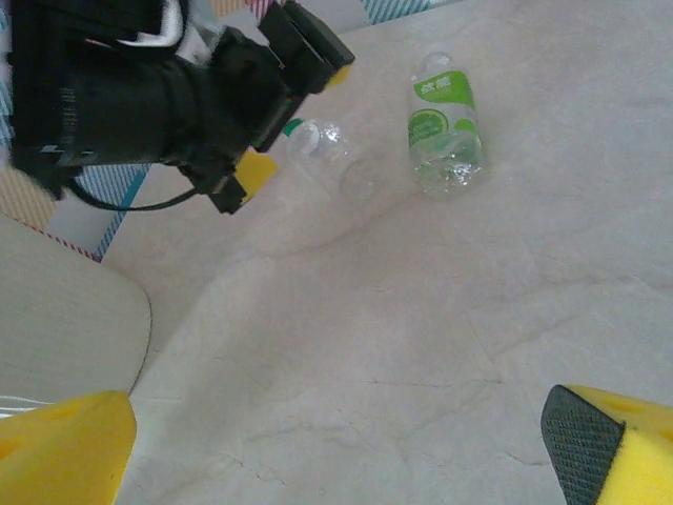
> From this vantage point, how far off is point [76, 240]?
Around 68.9 centimeters.
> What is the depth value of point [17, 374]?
Around 38.7 centimeters.
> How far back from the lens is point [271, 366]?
Around 39.8 centimeters.
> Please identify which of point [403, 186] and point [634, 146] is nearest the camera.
Point [634, 146].
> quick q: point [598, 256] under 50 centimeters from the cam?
Yes.
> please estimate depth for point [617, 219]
Around 29.6 centimeters.
